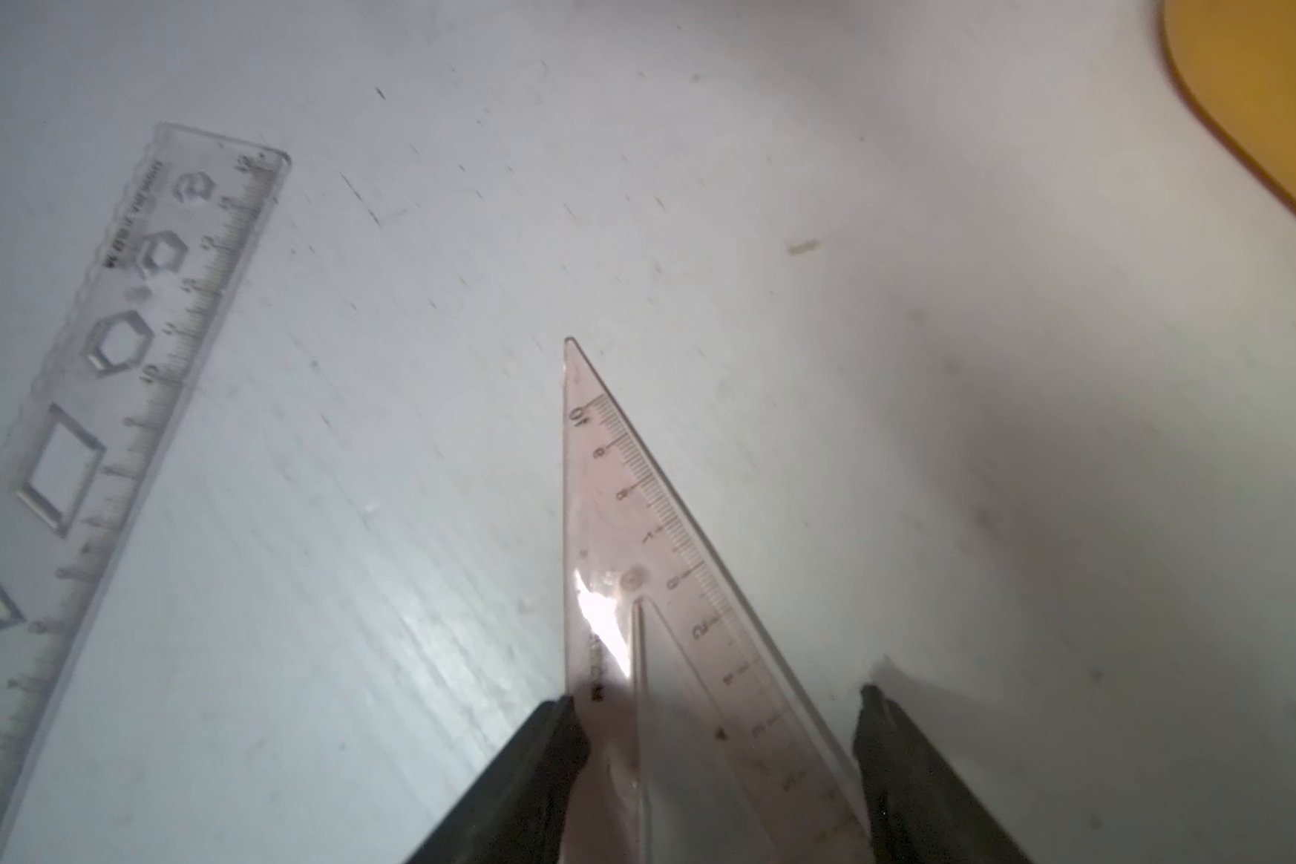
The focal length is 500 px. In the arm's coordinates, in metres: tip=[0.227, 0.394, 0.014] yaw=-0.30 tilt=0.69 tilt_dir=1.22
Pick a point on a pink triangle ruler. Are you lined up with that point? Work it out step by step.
Pink triangle ruler: at (655, 540)
Spot straight below the gripper: (715, 726)
Offset right in the image ≈ -0.013 m
Offset up in the image ≈ 0.033 m
Image right, in the arm's axes = (cos(yaw), sin(yaw)) = (cos(-0.30), sin(-0.30)) = (0.955, -0.296)
Image up, in the arm's axes = (-sin(yaw), cos(yaw)) = (0.296, 0.955)
Move = offset right * image right + offset up * image up = -0.013 * (0.955, -0.296) + 0.033 * (0.296, 0.955) = (-0.003, 0.035) m
Goal = tip + move = (0.227, 0.394) + (-0.003, 0.035) = (0.224, 0.429) m
Length of the move = sqrt((-0.003)^2 + 0.035^2) = 0.035 m
Lined up (within 0.02 m)? 0.035 >= 0.02, so no
